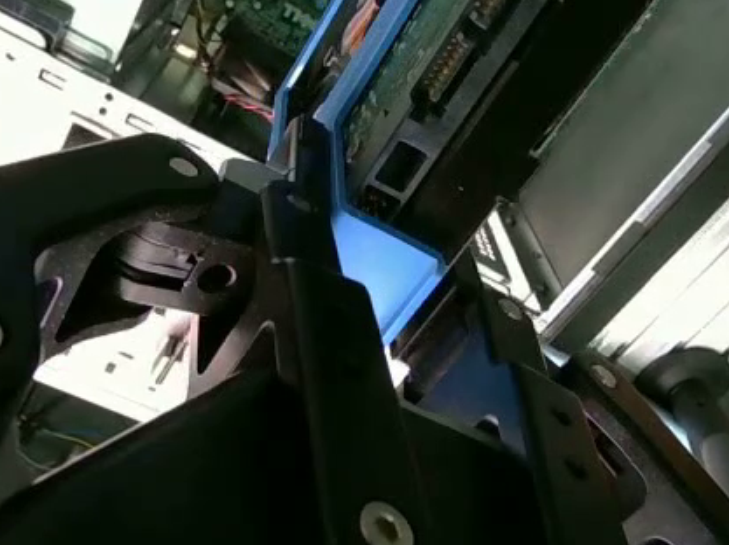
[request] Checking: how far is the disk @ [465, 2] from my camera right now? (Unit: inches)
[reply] About 4.8 in
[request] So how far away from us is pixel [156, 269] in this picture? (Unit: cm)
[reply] About 10.6 cm
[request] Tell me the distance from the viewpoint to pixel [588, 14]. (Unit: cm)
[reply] About 11.8 cm
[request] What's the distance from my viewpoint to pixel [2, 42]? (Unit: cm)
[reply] About 25.9 cm
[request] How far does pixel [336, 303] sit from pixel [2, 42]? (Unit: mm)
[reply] About 235 mm
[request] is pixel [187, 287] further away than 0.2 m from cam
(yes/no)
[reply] No
